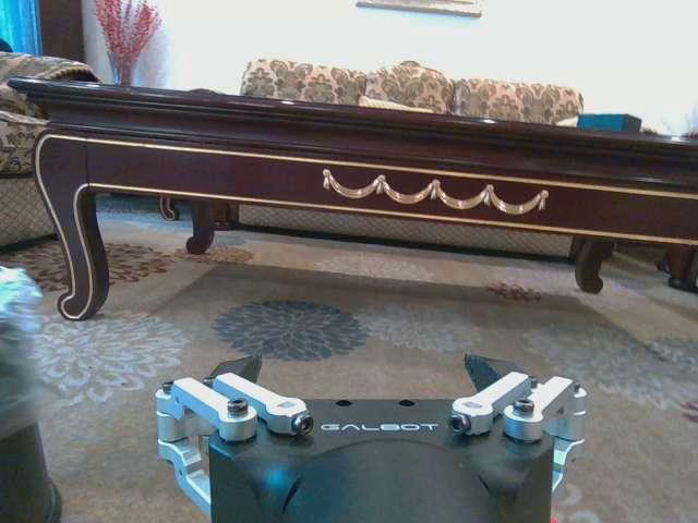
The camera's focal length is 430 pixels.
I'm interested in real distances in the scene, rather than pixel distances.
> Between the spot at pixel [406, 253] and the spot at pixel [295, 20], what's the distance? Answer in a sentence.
The spot at pixel [295, 20] lies at a distance from the spot at pixel [406, 253] of about 181.6 cm.
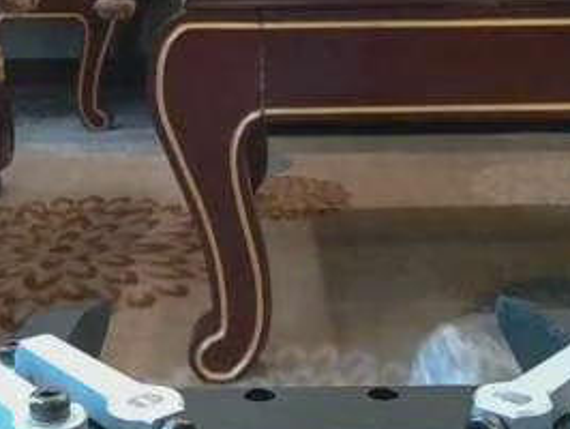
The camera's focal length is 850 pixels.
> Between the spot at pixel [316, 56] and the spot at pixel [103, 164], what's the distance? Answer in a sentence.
The spot at pixel [103, 164] lies at a distance from the spot at pixel [316, 56] of about 113.0 cm.
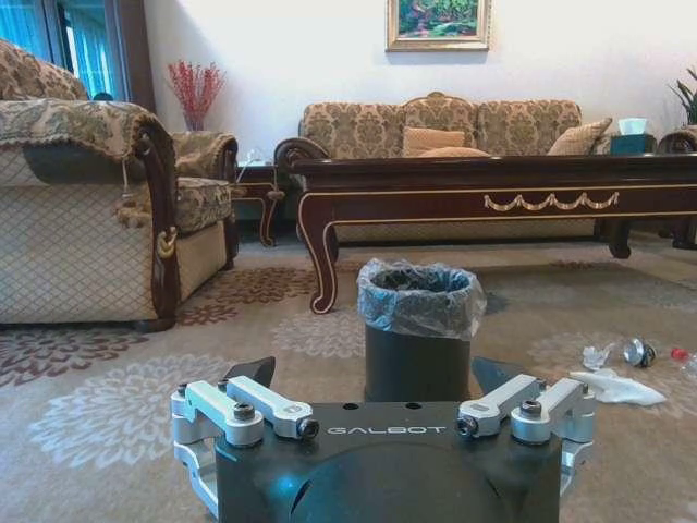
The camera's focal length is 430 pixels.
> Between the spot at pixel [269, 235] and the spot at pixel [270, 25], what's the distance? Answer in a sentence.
The spot at pixel [270, 25] lies at a distance from the spot at pixel [269, 235] of about 169.7 cm.
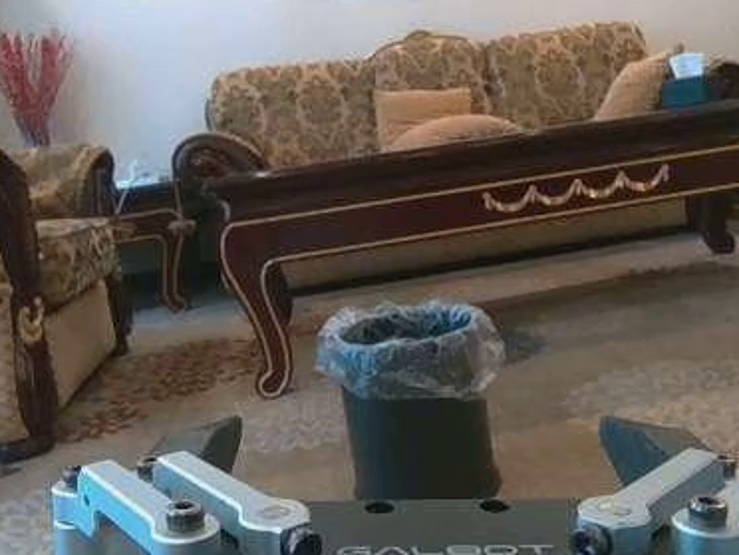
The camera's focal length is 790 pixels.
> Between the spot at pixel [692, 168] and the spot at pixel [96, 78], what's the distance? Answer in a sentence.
The spot at pixel [96, 78] lies at a distance from the spot at pixel [692, 168] of about 286.9 cm.
